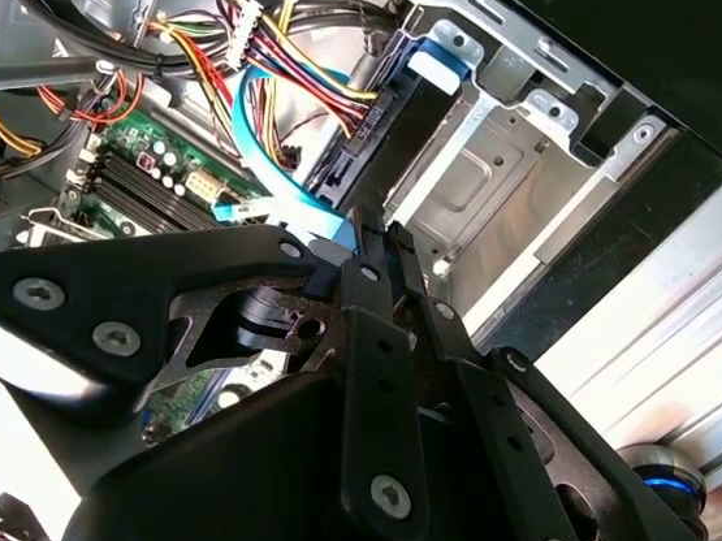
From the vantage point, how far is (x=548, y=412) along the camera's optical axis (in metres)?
0.109

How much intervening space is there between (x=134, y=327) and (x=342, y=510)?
0.039m

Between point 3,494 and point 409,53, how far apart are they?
351 millimetres

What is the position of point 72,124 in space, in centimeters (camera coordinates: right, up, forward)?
(-18.4, 9.3, 32.0)

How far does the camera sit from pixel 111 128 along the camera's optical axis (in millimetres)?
327

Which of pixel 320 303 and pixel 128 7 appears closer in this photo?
pixel 320 303

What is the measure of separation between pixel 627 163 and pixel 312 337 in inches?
4.15

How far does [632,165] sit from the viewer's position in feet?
0.495

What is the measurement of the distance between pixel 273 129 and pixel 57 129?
18.2 cm

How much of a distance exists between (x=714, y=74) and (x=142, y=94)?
304mm

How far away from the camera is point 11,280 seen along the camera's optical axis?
0.228 feet

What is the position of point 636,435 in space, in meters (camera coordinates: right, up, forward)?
(0.202, -0.121, 0.381)

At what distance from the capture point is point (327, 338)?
102 millimetres

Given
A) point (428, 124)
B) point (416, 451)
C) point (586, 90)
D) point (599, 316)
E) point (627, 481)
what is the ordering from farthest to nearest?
point (599, 316) → point (428, 124) → point (586, 90) → point (627, 481) → point (416, 451)

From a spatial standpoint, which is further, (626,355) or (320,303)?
(626,355)

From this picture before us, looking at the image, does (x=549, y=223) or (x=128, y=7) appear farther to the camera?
(x=128, y=7)

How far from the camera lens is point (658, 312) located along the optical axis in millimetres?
344

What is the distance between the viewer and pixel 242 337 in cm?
10.7

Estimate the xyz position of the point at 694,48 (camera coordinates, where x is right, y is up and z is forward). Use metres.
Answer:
(0.083, 0.056, 0.133)

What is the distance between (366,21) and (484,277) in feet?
0.445

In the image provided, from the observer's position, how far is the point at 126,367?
68 mm

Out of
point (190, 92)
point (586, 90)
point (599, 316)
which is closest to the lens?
point (586, 90)

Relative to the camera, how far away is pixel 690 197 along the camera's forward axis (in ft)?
0.480
